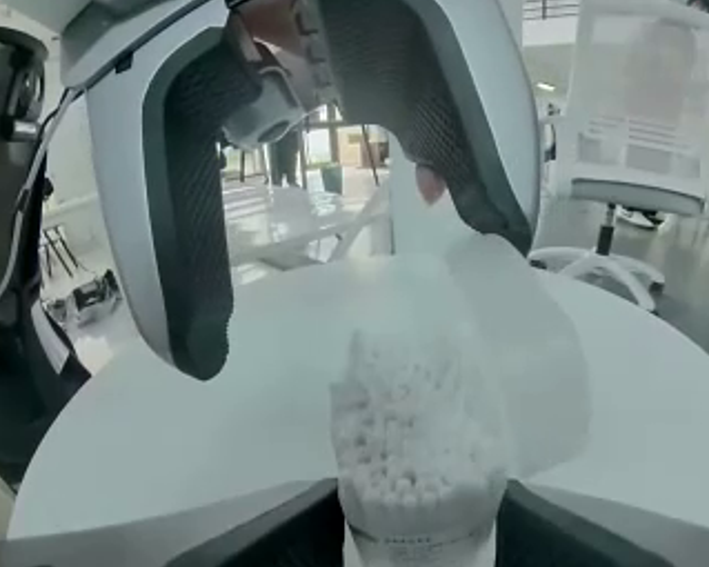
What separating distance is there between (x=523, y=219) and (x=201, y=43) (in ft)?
0.331

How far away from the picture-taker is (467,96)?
76 millimetres

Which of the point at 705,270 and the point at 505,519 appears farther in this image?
the point at 705,270

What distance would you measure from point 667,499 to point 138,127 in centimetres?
26.0

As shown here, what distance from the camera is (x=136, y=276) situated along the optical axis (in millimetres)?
82

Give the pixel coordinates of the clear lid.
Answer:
[545,336]

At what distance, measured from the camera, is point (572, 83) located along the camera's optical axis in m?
0.688

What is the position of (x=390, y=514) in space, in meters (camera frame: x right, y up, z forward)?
(0.007, -0.061, 0.076)

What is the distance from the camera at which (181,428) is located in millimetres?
215

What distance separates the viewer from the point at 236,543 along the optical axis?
0.200ft

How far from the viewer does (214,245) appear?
0.335 ft

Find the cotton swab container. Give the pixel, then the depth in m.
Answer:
[416, 441], 0.093 m

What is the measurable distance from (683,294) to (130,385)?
1663 millimetres

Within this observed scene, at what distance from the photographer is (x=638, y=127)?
0.657 m

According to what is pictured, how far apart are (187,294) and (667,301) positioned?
1.490m

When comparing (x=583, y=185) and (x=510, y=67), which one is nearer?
(x=510, y=67)

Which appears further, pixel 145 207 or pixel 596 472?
pixel 596 472

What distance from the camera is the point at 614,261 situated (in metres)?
0.904

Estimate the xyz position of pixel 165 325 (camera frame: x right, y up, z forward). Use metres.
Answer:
(-0.050, -0.010, 0.084)
